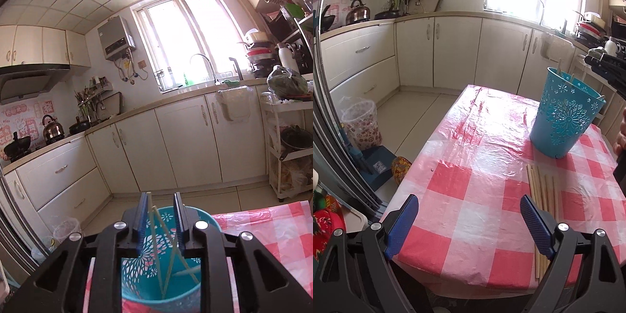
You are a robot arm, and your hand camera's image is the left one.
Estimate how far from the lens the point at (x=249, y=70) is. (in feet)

3.6

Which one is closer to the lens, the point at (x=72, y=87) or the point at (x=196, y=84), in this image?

point at (x=196, y=84)

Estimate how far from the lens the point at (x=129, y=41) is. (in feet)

4.1

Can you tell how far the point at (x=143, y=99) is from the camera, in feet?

5.2

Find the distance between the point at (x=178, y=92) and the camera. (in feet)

4.8

